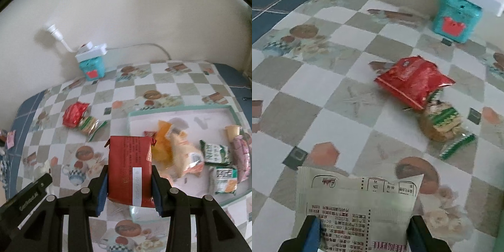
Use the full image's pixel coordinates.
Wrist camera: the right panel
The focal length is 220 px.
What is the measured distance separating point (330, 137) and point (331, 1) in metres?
0.33

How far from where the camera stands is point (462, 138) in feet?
0.84

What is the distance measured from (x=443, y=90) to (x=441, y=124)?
0.08 m

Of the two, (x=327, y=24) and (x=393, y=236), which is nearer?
(x=393, y=236)

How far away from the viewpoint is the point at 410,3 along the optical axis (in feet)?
1.39

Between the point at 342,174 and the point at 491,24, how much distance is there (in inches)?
16.74

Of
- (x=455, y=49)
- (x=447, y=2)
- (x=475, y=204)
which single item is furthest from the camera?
(x=455, y=49)

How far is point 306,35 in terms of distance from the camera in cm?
33.2

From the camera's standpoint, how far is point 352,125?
25.1 centimetres

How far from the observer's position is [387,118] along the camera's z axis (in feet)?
0.86

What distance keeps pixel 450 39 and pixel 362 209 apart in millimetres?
383

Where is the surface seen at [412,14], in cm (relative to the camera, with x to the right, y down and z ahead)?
(7.5, -23.7, 41.7)

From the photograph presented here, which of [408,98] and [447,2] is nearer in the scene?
[408,98]

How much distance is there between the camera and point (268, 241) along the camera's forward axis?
0.552ft

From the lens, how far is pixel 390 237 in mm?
104

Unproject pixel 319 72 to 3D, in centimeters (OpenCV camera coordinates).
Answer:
(-7.9, -7.6, 28.8)

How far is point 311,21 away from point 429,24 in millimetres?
227

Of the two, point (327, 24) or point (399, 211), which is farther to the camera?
point (327, 24)

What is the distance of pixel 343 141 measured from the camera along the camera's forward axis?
0.780 ft

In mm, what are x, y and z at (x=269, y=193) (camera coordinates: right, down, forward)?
(-110, 65, 194)

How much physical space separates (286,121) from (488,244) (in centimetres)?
27.5

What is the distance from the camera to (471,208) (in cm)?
21.9

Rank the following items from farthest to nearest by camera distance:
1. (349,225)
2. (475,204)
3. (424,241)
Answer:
(475,204) > (349,225) > (424,241)
